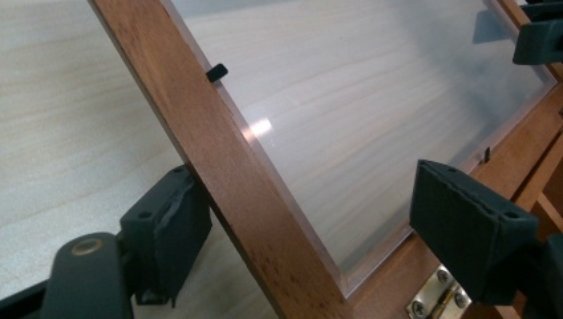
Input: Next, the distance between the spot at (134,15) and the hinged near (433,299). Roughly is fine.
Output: It's about 12 centimeters.
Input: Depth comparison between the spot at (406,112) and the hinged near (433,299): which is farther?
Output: The spot at (406,112) sits farther back.
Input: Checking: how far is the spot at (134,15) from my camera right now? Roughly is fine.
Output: 8 centimeters from the camera.
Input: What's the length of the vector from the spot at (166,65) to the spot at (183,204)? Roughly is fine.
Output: It's about 4 centimeters.
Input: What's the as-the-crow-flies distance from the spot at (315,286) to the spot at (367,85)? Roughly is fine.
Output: About 15 centimeters.
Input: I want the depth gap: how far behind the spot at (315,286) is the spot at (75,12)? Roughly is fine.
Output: 6 centimeters more distance.
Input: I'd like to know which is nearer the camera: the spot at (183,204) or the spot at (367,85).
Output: Pretty sure it's the spot at (183,204).
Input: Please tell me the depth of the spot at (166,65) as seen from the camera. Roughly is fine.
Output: I'd say 8 centimeters.
